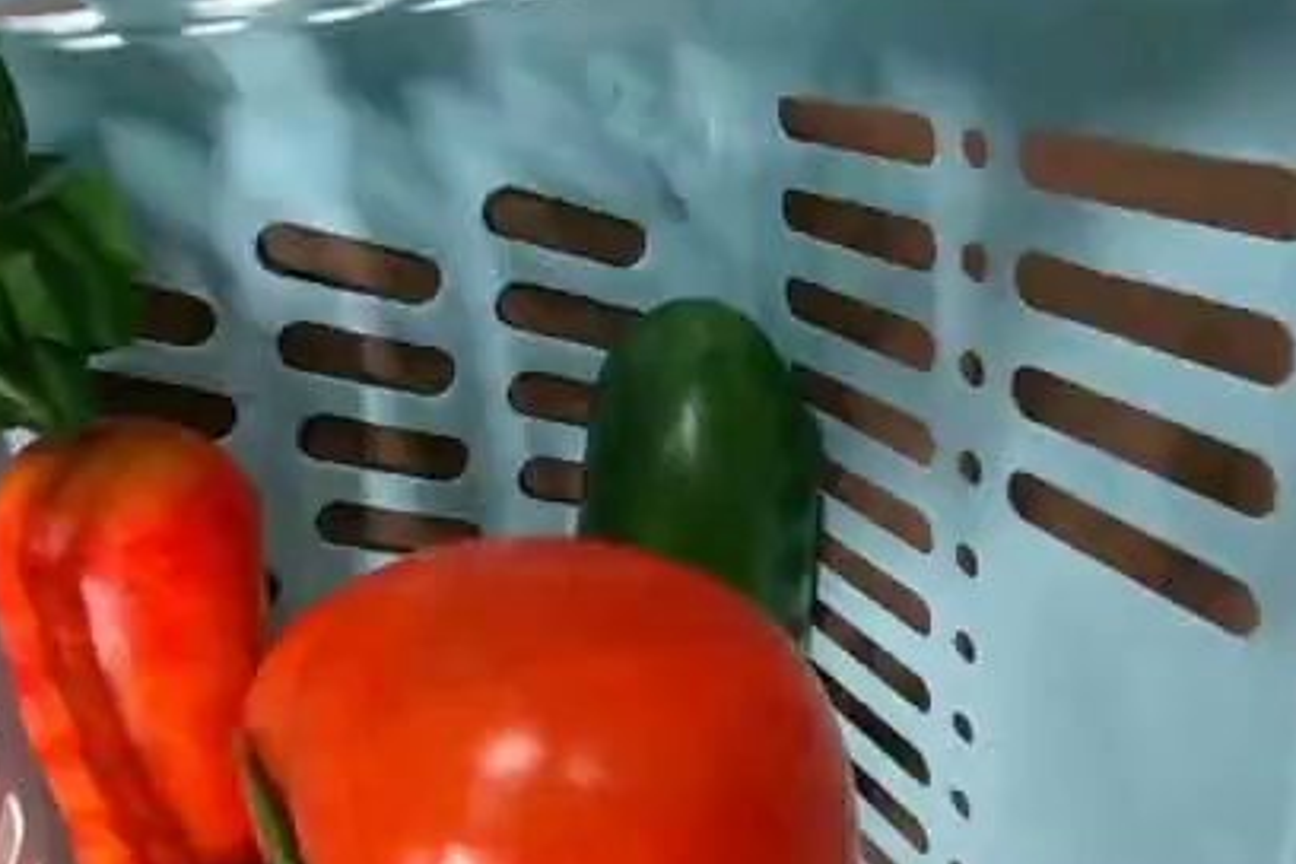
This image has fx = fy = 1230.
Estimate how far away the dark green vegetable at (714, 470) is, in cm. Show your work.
Real span ≈ 4.4 cm
Opposite edges: (584, 461), (819, 479)
Span in pixels = √((819 - 584)² + (479 - 461)²) = 236 px
Distance = focal length · real span / span in pixels = 1230 · 4.4 / 236 = 22.9 cm
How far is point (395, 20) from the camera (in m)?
0.208
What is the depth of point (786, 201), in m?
0.226
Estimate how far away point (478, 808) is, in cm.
11.3
